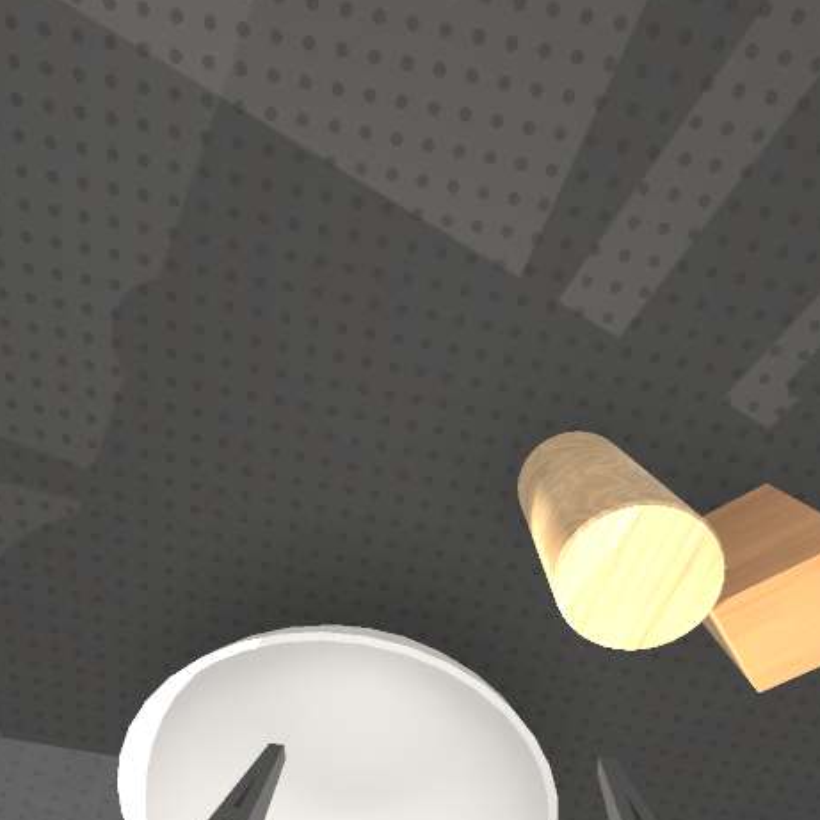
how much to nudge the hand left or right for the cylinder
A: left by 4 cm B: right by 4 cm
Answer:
B
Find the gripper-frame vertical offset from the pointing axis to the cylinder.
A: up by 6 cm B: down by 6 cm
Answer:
A
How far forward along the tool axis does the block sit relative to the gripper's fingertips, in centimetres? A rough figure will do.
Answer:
2 cm
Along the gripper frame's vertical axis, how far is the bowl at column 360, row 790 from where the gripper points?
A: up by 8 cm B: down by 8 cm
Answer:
B
